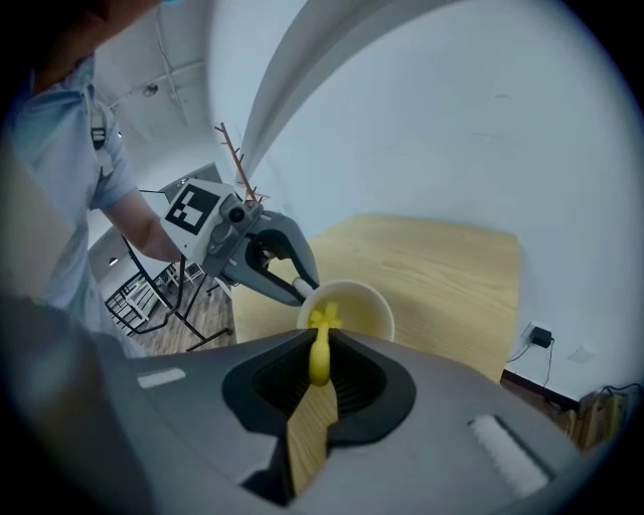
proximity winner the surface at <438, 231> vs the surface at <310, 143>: surface at <438, 231>
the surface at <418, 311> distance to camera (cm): 19.6
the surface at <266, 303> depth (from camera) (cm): 33.4
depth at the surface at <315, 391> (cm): 15.3
